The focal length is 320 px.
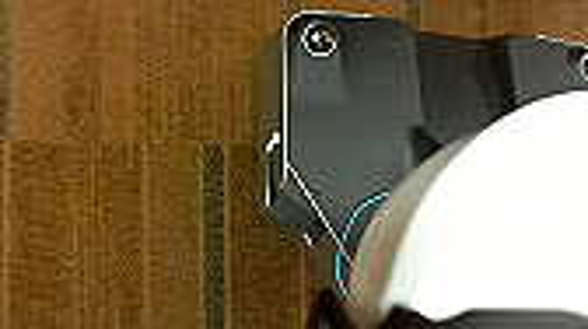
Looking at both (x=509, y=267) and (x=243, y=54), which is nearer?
(x=509, y=267)

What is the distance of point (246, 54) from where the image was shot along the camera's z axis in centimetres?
73.3

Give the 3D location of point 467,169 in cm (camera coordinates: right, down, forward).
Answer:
(6.9, 0.2, 12.7)

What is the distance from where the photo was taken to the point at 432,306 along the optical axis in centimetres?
13.2

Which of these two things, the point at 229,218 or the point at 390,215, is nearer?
the point at 390,215

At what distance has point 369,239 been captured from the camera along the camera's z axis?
153 millimetres

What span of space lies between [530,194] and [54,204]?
2.581 ft

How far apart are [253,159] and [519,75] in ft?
1.751

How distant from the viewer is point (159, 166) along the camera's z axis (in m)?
0.690

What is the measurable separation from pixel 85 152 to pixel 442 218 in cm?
73.2

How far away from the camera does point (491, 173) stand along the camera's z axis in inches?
5.20

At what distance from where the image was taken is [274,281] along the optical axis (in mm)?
735

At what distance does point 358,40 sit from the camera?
485 mm

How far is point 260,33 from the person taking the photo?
741 millimetres

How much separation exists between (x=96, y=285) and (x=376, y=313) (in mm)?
723

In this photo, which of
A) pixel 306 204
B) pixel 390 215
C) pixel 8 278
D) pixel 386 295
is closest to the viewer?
pixel 386 295

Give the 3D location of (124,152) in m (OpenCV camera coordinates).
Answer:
(-0.362, -0.027, 0.677)

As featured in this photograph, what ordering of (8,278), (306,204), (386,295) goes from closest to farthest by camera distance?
1. (386,295)
2. (306,204)
3. (8,278)

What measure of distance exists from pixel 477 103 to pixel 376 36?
0.222 m

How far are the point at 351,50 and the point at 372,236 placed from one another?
39.3 centimetres

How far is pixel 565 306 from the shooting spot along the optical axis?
0.447ft

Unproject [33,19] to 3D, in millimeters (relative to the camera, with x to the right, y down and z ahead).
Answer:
(-536, -299, 652)
